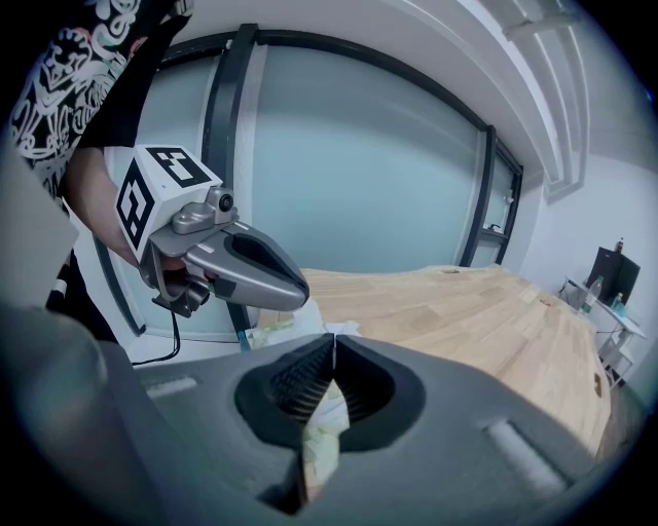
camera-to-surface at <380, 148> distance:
68.7 centimeters
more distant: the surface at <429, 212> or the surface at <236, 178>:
the surface at <429, 212>
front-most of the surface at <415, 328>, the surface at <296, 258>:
the surface at <415, 328>
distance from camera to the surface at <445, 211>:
93.7 centimeters
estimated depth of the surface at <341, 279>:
43.8 centimeters
